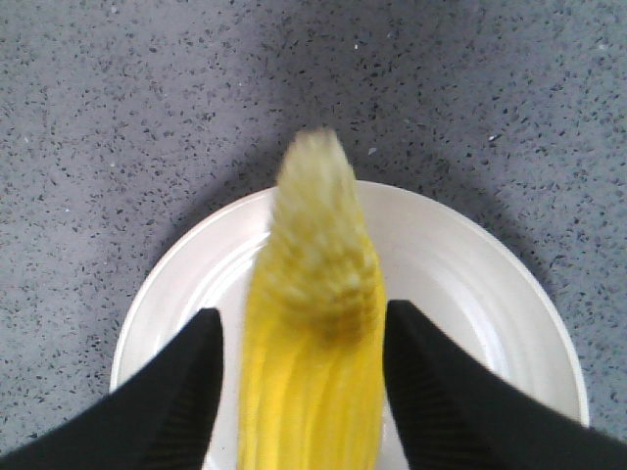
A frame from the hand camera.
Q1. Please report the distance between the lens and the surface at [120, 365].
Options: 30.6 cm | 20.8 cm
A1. 20.8 cm

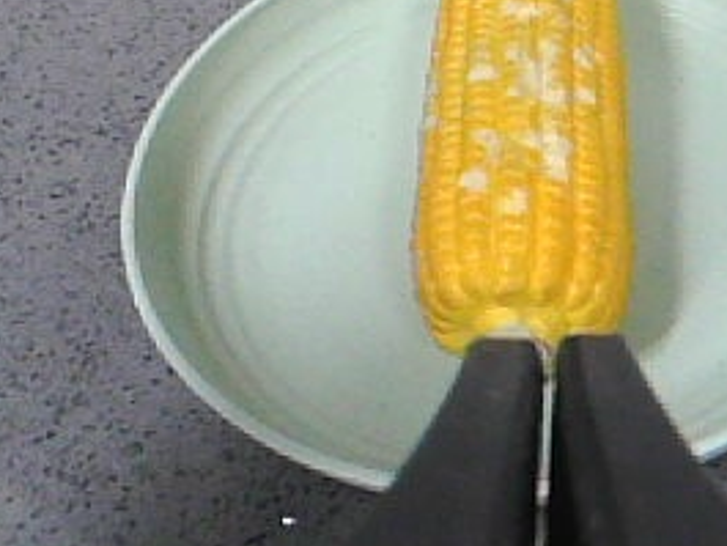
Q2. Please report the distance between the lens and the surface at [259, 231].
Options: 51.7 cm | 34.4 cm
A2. 34.4 cm

